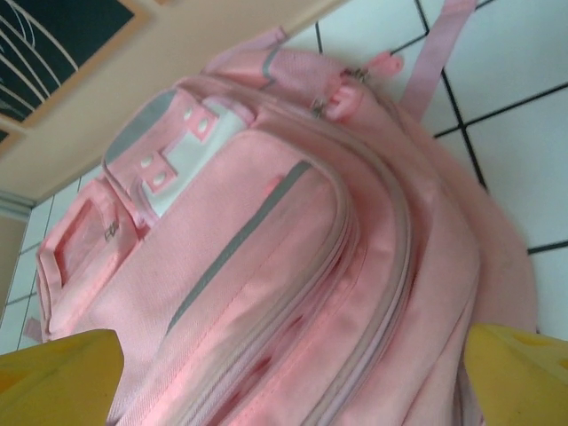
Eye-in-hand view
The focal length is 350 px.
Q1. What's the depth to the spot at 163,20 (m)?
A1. 0.416 m

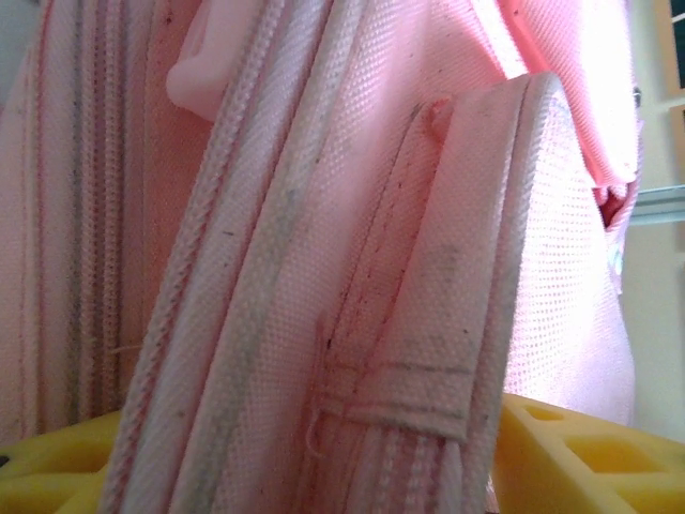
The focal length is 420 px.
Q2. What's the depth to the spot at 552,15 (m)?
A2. 0.112 m

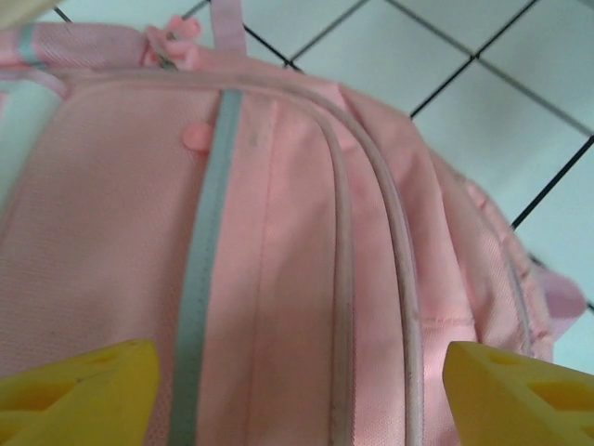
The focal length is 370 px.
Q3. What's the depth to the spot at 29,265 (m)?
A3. 0.147 m

